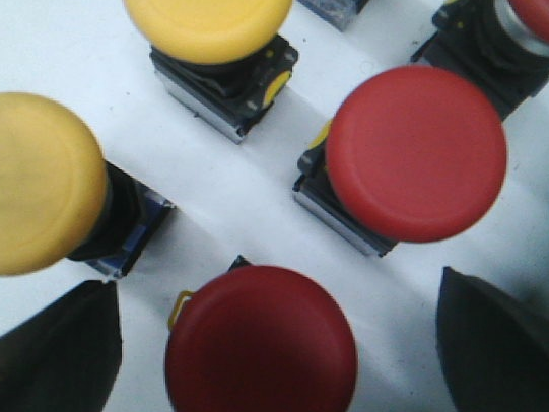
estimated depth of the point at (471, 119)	10 cm
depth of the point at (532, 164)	18 cm
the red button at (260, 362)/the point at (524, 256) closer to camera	The red button at (260, 362)
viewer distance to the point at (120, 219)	14 cm
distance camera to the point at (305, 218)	18 cm
